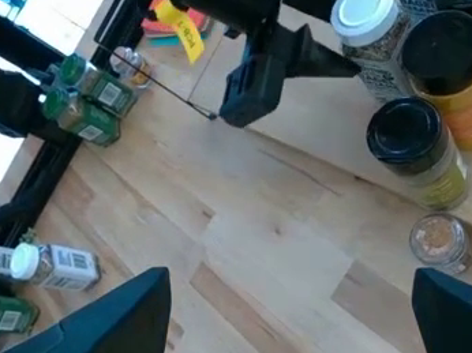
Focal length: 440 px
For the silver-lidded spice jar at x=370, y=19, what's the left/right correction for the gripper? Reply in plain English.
It comes to 6.6 centimeters right.
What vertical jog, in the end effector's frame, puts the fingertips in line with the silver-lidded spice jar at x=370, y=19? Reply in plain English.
Nudge it 7.1 centimeters up.
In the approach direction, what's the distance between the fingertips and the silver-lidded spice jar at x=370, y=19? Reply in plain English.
21.7 centimeters from the fingertips.
